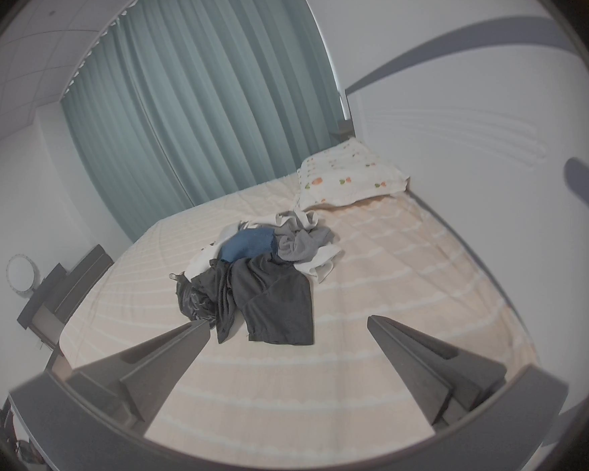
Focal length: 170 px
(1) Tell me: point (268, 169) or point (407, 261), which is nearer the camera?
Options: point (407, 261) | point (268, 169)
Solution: point (407, 261)
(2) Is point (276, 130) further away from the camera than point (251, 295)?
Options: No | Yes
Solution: Yes
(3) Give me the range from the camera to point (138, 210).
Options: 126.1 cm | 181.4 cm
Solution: 181.4 cm
